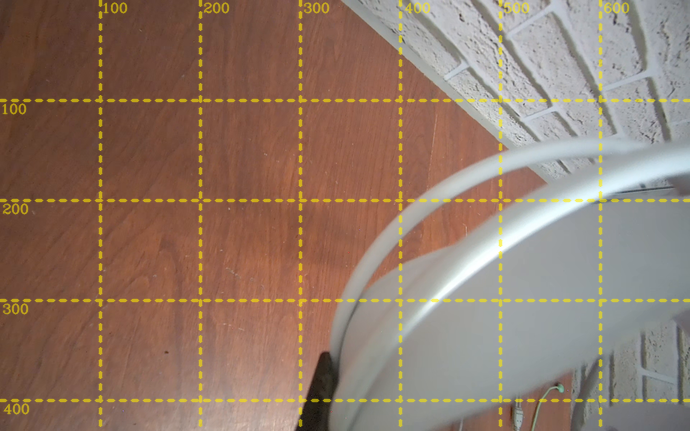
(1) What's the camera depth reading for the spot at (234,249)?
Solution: About 0.184 m
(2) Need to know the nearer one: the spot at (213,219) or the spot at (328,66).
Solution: The spot at (213,219)
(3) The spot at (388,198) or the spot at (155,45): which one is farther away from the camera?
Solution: The spot at (388,198)
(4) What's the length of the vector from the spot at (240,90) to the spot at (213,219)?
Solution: About 0.096 m
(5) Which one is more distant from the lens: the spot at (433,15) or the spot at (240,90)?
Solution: The spot at (433,15)
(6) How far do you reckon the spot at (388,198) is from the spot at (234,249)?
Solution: About 0.167 m
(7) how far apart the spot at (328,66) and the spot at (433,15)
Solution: About 0.157 m
